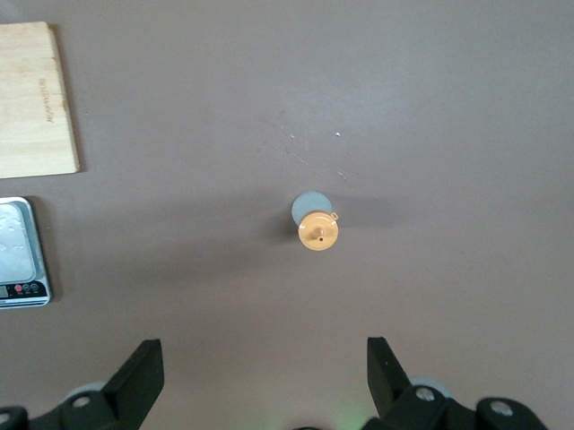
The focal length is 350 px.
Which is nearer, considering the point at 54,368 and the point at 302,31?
the point at 302,31

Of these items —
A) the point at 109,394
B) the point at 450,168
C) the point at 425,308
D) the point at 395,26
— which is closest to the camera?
the point at 109,394

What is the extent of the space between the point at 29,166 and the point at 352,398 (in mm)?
742

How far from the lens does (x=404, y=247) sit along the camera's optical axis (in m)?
0.634

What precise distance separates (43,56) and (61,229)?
0.293 meters

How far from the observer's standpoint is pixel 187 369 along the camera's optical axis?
68.6cm

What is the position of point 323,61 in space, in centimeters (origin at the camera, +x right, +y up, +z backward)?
(5.6, 25.7, -57.1)

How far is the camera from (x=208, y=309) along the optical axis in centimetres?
66.0

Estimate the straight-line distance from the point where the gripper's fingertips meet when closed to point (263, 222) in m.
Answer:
0.466

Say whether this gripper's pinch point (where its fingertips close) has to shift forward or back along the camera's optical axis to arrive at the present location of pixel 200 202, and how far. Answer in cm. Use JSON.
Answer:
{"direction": "forward", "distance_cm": 45.6}

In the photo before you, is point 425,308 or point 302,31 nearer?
point 302,31

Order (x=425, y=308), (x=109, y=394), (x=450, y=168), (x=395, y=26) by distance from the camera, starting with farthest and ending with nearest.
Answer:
(x=425, y=308) > (x=450, y=168) > (x=395, y=26) > (x=109, y=394)

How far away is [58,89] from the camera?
568 mm

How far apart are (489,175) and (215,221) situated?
1.613 ft

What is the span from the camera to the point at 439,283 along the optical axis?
64.7cm

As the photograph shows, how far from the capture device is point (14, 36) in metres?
0.552

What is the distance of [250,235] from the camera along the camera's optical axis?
63.0cm

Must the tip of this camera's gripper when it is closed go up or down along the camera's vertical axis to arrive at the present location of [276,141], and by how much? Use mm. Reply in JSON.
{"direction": "up", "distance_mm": 188}

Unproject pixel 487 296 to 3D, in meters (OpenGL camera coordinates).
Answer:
(0.376, -0.151, -0.652)

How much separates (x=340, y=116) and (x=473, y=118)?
0.227m

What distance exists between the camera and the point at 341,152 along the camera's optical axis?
60.1cm

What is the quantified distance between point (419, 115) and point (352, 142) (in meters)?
0.121

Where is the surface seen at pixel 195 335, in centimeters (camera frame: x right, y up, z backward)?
(-18.1, -23.1, -67.1)

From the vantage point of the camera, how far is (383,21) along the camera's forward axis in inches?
21.98

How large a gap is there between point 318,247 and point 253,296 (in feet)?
0.793

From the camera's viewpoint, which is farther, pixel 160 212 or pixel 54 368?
pixel 54 368

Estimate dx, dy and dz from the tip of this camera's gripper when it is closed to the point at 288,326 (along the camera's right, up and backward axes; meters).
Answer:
(0.009, -0.152, -0.502)
